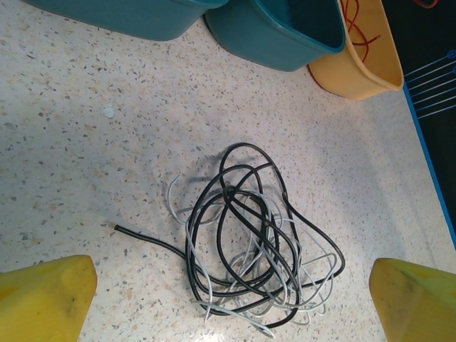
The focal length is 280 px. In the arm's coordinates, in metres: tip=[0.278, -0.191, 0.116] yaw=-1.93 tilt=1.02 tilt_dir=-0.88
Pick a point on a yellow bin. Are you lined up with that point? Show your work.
Yellow bin: pixel (343, 74)
Going straight down, the gripper lands at: (125, 272)
Gap right in the image ≈ 0.222 m
Gap up in the image ≈ 0.234 m
Image right, in the arm's axes = (cos(yaw), sin(yaw)) = (cos(-1.93), sin(-1.93)) = (-0.352, -0.936)
Image up, in the arm's axes = (-sin(yaw), cos(yaw)) = (0.936, -0.352)
Move = gap right · image right + gap up · image up = 0.222 · (-0.352, -0.936) + 0.234 · (0.936, -0.352) = (0.141, -0.290) m
New position = tip + move = (0.278, -0.191) + (0.141, -0.290) = (0.419, -0.481) m
Length of the move = √(0.141² + (-0.290)²) = 0.322 m
Lined up (within 0.02 m)? 0.322 ≥ 0.02, so no
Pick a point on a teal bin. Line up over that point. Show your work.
Teal bin: pixel (281, 35)
Going straight down, the gripper lands at: (125, 272)
Gap right in the image ≈ 0.088 m
Gap up in the image ≈ 0.198 m
Image right, in the arm's axes = (cos(yaw), sin(yaw)) = (cos(-1.93), sin(-1.93)) = (-0.352, -0.936)
Image up, in the arm's axes = (-sin(yaw), cos(yaw)) = (0.936, -0.352)
Move = gap right · image right + gap up · image up = 0.088 · (-0.352, -0.936) + 0.198 · (0.936, -0.352) = (0.154, -0.152) m
New position = tip + move = (0.278, -0.191) + (0.154, -0.152) = (0.432, -0.343) m
Length of the move = √(0.154² + (-0.152)²) = 0.216 m
Lined up already (within 0.02 m)? 0.216 ≥ 0.02, so no
